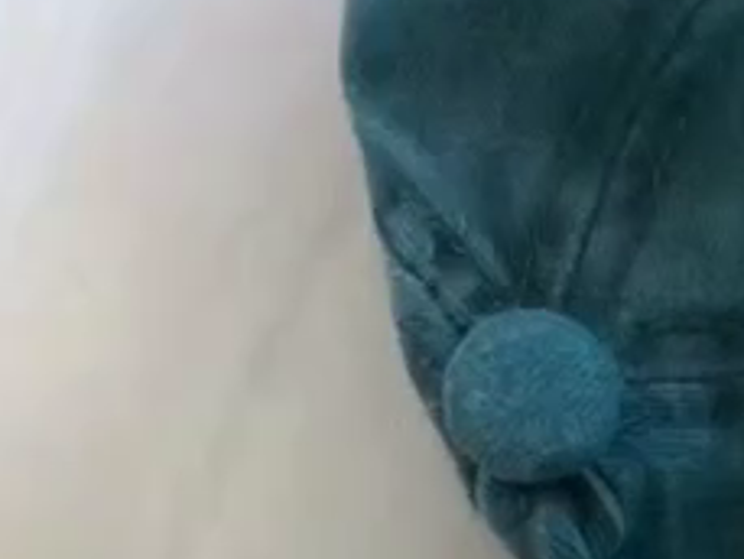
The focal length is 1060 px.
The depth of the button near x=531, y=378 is 4.5 inches.
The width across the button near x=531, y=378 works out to 0.8 inches.
